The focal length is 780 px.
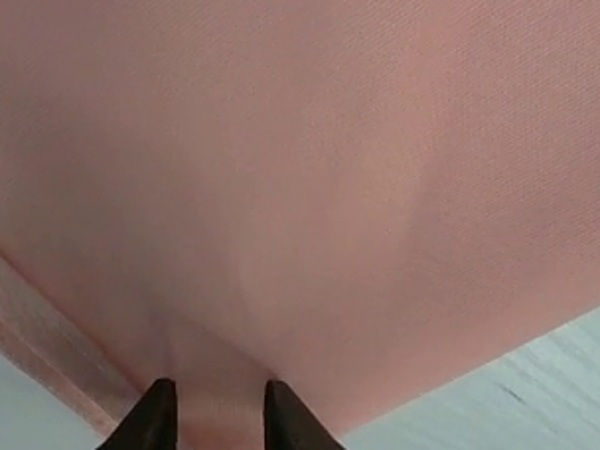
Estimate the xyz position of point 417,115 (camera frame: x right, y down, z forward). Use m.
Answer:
(0.018, -0.017, 0.126)

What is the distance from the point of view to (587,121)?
5.11 inches

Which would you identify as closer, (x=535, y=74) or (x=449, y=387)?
(x=535, y=74)

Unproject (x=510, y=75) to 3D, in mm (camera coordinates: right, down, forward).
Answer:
(32, -22, 124)

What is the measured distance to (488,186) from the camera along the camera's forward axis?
0.134m

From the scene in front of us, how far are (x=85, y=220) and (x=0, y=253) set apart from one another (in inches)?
0.67

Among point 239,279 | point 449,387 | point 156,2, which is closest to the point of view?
point 156,2

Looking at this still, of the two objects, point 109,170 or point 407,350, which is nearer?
point 109,170

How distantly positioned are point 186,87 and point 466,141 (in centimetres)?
4.6

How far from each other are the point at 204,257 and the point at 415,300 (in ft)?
0.133

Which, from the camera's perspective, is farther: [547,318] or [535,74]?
[547,318]

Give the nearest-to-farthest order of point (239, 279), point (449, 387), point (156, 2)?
point (156, 2) < point (239, 279) < point (449, 387)

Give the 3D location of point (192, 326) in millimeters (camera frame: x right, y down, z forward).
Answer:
(-20, 19, 143)

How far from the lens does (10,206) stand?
0.127 m

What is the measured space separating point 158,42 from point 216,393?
2.80 inches

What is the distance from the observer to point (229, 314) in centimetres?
14.3

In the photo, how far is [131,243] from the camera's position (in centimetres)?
13.3

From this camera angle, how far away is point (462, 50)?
4.76 inches

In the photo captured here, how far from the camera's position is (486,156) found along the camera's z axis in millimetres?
131

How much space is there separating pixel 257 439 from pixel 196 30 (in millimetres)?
86

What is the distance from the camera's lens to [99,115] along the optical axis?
12.0 cm

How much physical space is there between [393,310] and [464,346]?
19mm

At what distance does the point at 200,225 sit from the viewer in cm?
13.2
